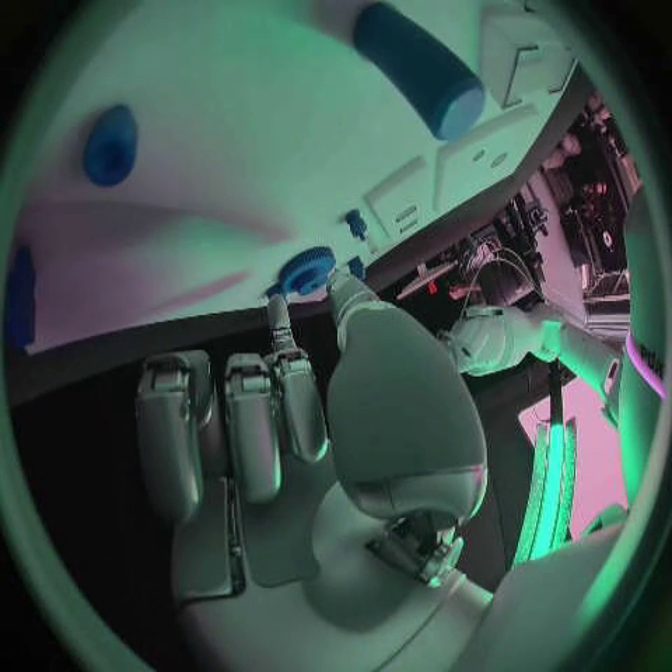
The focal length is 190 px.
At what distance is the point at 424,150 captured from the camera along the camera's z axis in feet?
0.321

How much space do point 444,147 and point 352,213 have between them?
86 mm

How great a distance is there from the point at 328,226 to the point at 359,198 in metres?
0.031

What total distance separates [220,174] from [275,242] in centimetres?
7.2

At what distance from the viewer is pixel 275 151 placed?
6.5 cm

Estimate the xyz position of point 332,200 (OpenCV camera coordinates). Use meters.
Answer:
(0.001, -0.075, 0.118)

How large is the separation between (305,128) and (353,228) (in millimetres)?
89

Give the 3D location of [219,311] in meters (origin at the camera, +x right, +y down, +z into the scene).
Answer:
(-0.119, -0.021, 0.180)

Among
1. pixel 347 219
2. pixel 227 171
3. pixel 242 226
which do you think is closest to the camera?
pixel 227 171

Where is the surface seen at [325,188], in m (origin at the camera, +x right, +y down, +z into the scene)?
(-0.003, -0.073, 0.103)

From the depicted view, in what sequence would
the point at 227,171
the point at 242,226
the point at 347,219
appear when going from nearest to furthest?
the point at 227,171 < the point at 242,226 < the point at 347,219

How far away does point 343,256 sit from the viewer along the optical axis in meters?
0.221

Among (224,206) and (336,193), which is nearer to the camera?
(224,206)

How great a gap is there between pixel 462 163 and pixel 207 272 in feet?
0.712

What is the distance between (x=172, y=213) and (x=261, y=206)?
4.7 centimetres

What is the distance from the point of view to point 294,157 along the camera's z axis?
0.072 metres

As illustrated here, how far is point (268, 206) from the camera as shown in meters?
0.094

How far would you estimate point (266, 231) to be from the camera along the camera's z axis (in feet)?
0.377

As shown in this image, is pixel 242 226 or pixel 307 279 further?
pixel 307 279

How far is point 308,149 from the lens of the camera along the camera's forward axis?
0.071m

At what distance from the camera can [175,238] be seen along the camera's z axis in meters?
0.074

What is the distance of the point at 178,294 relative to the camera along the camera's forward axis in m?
0.115

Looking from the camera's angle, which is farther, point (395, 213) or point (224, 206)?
point (395, 213)
